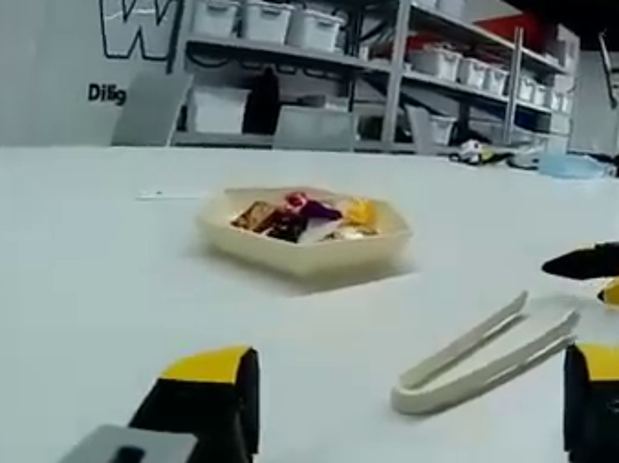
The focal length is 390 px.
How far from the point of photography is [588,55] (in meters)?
3.878

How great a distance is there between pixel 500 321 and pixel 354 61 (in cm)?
240.6

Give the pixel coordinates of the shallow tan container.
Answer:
(304, 236)

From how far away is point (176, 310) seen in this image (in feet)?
0.789

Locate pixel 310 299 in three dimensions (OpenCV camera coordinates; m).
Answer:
(0.000, 0.048, 0.273)

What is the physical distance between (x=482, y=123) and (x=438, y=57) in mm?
1242

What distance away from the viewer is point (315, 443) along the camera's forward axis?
14.4cm

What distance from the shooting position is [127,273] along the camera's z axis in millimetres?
281

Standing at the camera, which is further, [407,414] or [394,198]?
[394,198]

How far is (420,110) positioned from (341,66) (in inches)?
25.69

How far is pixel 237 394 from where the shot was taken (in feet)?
0.306

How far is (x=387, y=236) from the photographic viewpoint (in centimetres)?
31.6

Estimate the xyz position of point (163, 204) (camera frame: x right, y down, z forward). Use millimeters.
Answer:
(-193, -30, 481)

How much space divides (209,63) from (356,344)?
273.9 cm

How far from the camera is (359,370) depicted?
0.638 ft

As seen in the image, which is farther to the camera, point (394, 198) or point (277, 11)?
point (277, 11)

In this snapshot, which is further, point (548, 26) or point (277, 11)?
point (548, 26)

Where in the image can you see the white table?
[33, 291]

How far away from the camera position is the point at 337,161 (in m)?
1.032
